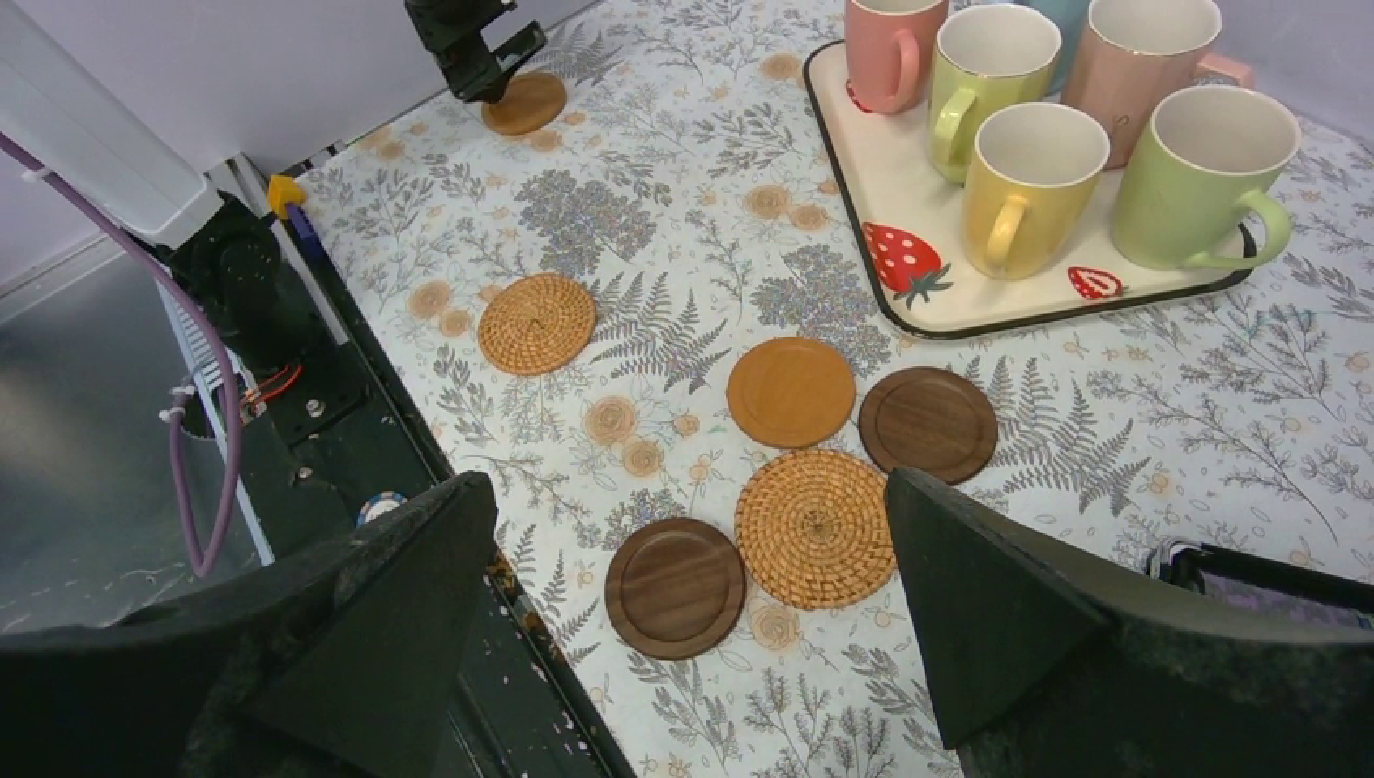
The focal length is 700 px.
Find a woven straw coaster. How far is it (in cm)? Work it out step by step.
Location: (814, 538)
Edge pixels: (803, 449), (823, 607)
Span in the image = sqrt((823 - 803)^2 + (607 - 449)^2) = 159 px
Real span ≈ 10.4 cm
Depth = focal length * real span / span in the image = 700 * 10.4 / 159 = 45.8 cm
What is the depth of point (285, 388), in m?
0.57
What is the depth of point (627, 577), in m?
0.45
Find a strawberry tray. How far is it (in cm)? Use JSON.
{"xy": [942, 300], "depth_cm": 51.9}
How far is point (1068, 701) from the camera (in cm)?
7.8
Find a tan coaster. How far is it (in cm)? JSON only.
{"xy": [532, 104], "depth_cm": 71.4}
